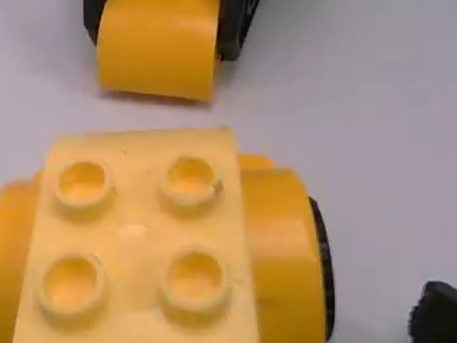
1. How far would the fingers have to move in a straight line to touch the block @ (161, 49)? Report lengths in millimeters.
73 mm, roughly.
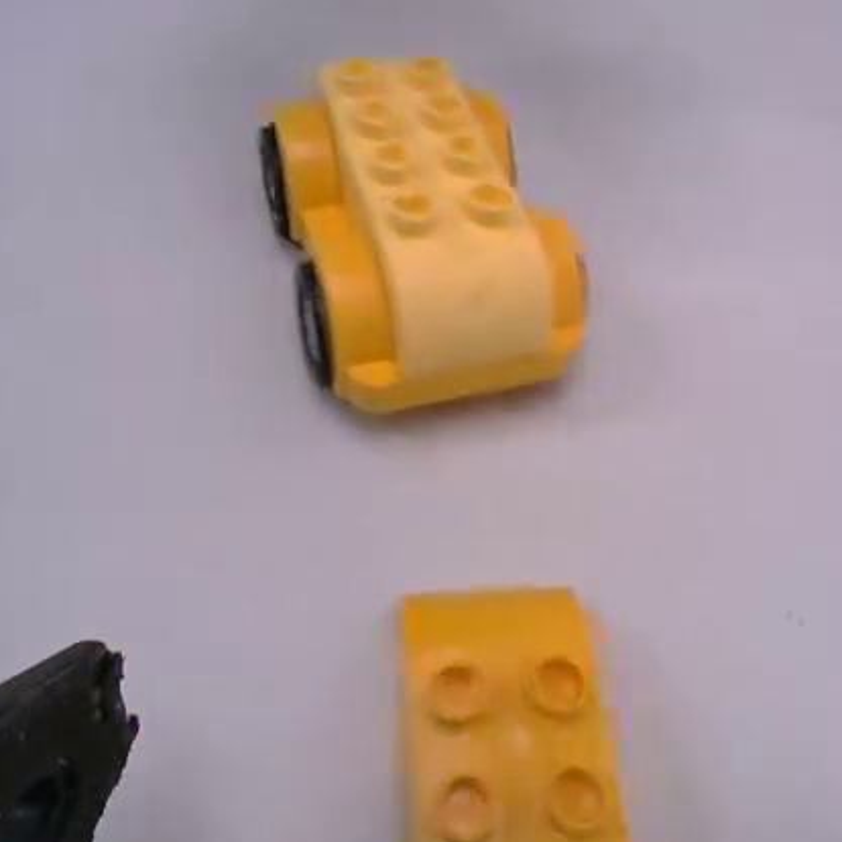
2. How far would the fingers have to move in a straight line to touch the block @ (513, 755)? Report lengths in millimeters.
34 mm, roughly.
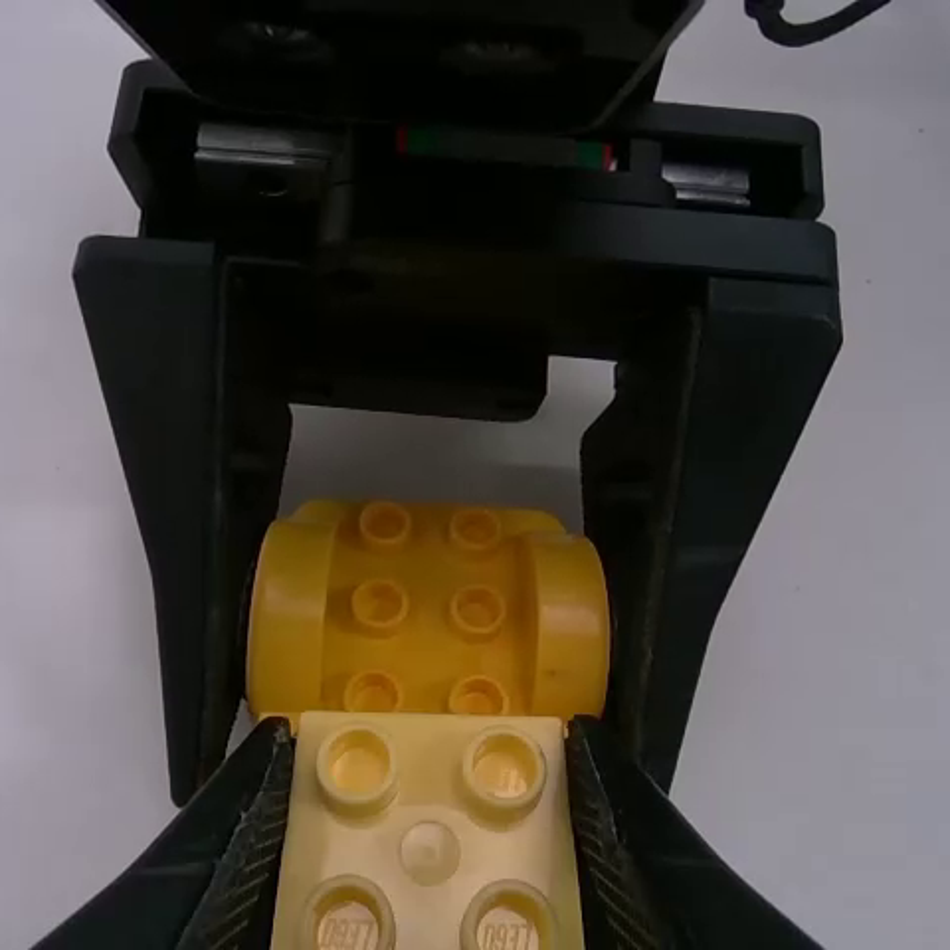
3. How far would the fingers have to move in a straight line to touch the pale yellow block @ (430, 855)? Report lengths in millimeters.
12 mm, roughly.
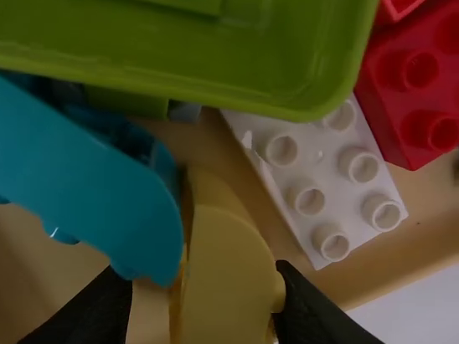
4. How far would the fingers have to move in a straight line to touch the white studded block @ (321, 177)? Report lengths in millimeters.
45 mm, roughly.
